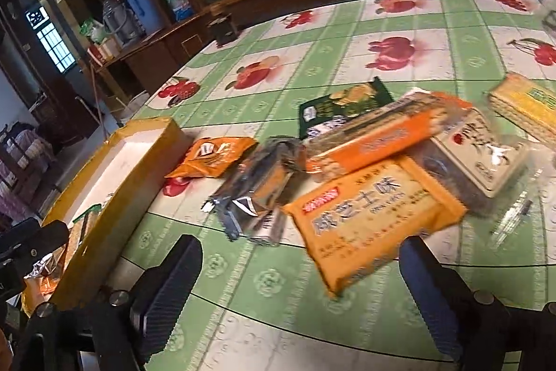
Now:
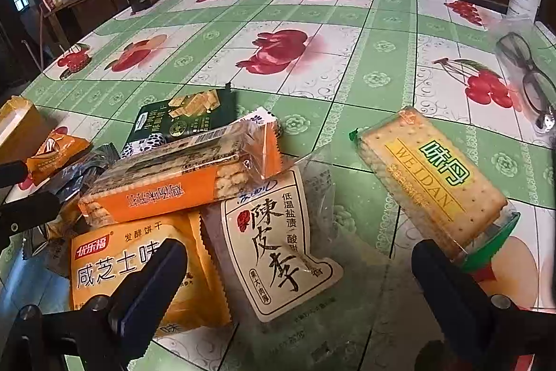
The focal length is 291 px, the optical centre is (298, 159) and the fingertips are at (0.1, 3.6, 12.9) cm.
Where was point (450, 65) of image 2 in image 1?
[518, 44]
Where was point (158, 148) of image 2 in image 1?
[350, 122]
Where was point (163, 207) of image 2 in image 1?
[390, 149]
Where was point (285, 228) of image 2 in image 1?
[488, 134]
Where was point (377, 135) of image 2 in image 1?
[500, 90]
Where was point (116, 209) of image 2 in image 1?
[348, 159]
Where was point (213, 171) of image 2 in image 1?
[428, 113]
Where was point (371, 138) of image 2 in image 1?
[497, 92]
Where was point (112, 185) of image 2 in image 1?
[341, 142]
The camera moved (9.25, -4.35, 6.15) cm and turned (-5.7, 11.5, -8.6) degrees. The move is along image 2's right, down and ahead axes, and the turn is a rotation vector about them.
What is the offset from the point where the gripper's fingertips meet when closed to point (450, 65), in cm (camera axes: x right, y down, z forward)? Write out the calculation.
In image 1: (518, 44)
Lens distortion: too large to triangulate
Depth ≈ 23.6 cm
Right of the camera ≈ 14.2 cm
Down from the camera ≈ -8.9 cm
Offset = (right, down, depth) - fingertips = (14.2, -8.9, 23.6) - (0.1, 3.6, 12.9) = (14.1, -12.5, 10.7) cm
Would the fingertips close on that exact spot? no
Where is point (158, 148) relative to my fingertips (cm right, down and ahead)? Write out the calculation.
In image 1: (350, 122)
Lens distortion: too large to triangulate
Depth ≈ 17.4 cm
Right of the camera ≈ -9.2 cm
Down from the camera ≈ -0.8 cm
Offset = (right, down, depth) - fingertips = (-9.2, -0.8, 17.4) - (0.1, 3.6, 12.9) = (-9.3, -4.4, 4.5) cm
Would the fingertips close on that exact spot? no
